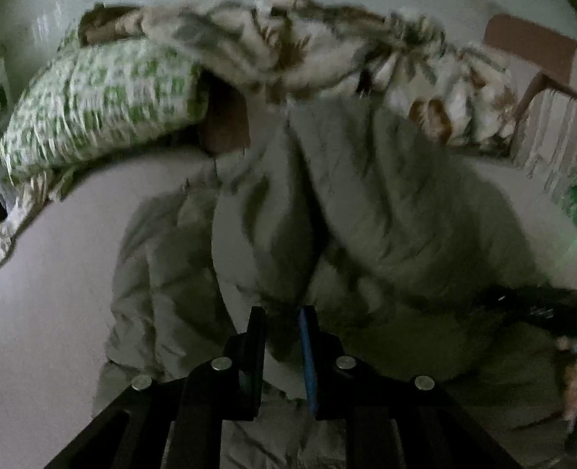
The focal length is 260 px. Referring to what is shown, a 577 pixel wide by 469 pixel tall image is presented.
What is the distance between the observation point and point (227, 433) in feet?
0.40

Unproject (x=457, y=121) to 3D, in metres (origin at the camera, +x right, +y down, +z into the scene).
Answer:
(0.370, -0.252, 0.442)

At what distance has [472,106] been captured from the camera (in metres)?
0.45

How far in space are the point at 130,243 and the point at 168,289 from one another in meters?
0.09

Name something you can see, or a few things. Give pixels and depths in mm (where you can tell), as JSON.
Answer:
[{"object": "olive quilted jacket", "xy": [365, 219]}, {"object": "green-patterned pillow", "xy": [104, 113], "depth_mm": 305}]

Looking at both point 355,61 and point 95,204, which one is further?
point 355,61

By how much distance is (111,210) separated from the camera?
32.9cm

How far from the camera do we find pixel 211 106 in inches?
17.18

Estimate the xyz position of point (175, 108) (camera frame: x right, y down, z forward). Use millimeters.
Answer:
(-169, -193, 335)

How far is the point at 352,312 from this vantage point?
131mm

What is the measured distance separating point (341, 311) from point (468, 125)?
570 millimetres

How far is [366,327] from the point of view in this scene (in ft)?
0.43

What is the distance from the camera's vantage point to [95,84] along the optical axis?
28.3 cm

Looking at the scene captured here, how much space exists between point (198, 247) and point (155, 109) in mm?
292

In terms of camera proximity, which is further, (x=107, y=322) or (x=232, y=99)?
(x=232, y=99)

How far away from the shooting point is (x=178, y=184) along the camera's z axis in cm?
38.6

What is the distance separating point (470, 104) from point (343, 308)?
0.62m

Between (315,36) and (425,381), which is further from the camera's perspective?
(315,36)
